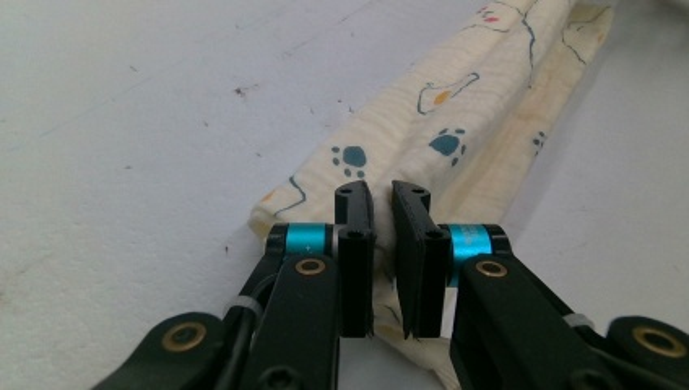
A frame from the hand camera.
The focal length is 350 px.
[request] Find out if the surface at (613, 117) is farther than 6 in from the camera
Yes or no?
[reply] Yes
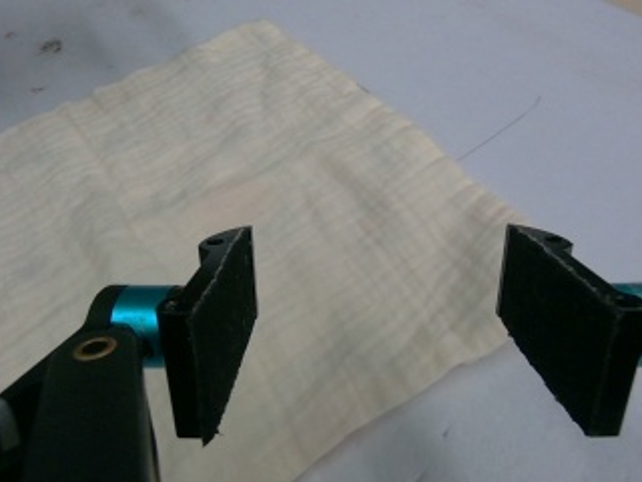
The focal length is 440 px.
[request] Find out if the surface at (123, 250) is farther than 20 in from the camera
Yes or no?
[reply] No
